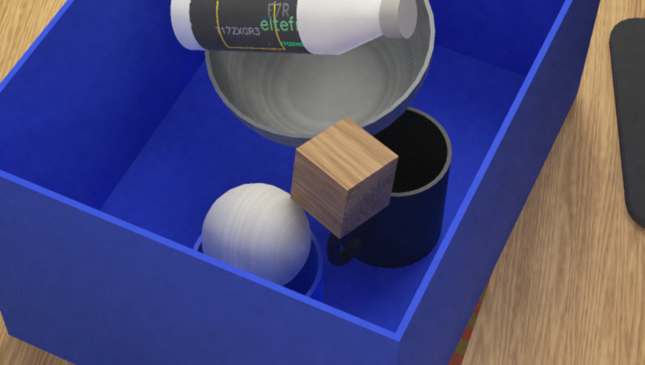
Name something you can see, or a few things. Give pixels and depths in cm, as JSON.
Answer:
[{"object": "ball", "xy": [258, 232], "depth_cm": 87.5}]

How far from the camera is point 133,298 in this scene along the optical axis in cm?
86.9

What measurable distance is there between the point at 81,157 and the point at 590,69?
439 millimetres

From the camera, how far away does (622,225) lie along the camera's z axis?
42.20 inches

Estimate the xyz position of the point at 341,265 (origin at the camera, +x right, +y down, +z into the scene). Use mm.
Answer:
(14, 60, 1008)

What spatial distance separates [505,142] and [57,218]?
0.280 metres

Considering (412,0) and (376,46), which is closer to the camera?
(412,0)

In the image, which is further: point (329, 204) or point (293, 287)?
point (293, 287)

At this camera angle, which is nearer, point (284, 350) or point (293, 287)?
point (284, 350)

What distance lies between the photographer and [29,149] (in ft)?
3.037

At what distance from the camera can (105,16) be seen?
96.0 cm

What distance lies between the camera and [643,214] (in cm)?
106.6

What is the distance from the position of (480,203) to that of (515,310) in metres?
0.195

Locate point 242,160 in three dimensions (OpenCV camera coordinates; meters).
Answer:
(-0.064, -0.017, 1.103)

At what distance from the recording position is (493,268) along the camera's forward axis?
1042 millimetres

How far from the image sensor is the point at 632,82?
114.4 cm

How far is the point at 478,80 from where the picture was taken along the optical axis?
1154 mm

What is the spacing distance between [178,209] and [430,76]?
245 mm
